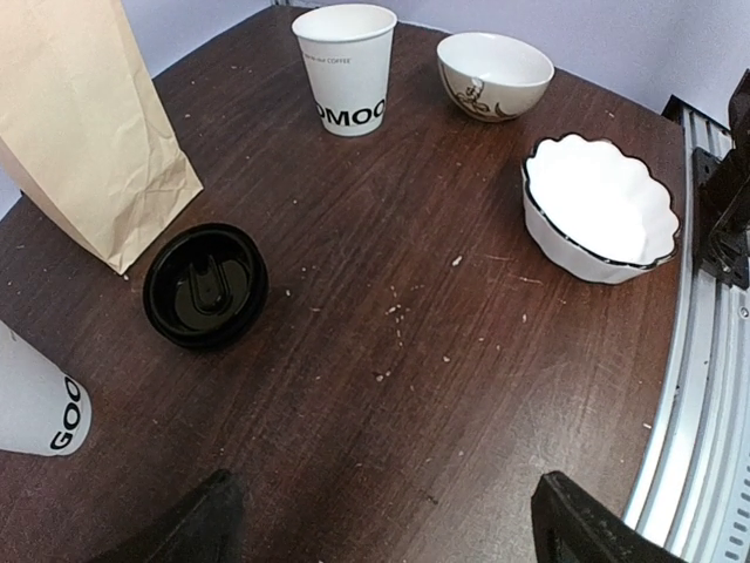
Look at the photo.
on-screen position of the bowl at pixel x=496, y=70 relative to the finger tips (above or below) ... above
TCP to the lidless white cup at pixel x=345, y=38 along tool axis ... 9.9 inches
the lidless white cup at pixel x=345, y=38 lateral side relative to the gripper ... left
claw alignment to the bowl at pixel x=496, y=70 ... 4.6 inches to the right, then 6.1 inches up
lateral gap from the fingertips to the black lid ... 5.1 inches to the left
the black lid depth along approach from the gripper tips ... 7.0 inches
